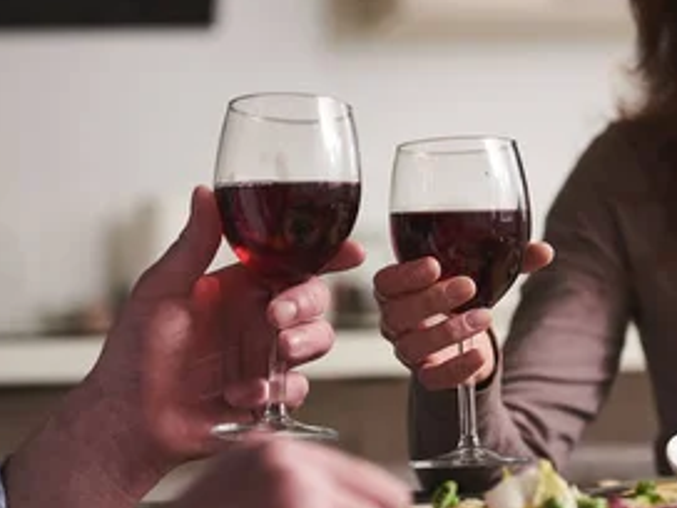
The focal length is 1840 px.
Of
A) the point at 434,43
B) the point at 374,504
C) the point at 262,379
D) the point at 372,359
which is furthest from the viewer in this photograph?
the point at 434,43

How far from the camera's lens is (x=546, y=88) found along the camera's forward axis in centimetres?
437

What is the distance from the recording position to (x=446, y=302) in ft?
4.84

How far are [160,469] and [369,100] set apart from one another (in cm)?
296

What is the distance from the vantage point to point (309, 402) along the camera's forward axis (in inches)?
145

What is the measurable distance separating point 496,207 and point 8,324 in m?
2.89

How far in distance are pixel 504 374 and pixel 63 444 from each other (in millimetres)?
864

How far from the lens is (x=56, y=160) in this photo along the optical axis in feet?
13.9

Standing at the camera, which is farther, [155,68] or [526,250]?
[155,68]

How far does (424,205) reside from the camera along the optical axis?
4.74 feet

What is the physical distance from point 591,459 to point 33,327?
4.56 ft

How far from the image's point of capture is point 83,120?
13.9 feet

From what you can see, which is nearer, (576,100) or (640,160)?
(640,160)

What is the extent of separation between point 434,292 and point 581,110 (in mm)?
2972

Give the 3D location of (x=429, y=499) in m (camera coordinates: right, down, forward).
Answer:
(0.07, 0.18, 1.39)

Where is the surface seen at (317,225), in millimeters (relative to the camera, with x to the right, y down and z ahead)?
(-16, -22, 1404)

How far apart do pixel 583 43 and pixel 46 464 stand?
318cm

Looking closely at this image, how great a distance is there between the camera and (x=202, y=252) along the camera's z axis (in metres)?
1.40

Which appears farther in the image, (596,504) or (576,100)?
(576,100)

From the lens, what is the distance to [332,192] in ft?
4.64

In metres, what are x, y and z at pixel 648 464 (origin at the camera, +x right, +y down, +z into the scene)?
(0.58, 0.40, 3.47)

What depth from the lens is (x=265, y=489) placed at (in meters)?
0.80

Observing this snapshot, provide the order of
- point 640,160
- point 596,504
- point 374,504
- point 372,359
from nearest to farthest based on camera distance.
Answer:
point 374,504 < point 596,504 < point 640,160 < point 372,359
